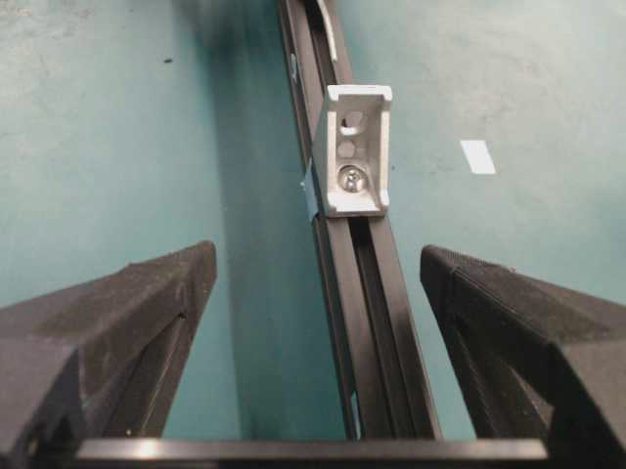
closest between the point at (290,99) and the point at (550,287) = point at (550,287)
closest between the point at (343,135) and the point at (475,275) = point at (475,275)
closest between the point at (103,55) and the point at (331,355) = point at (331,355)
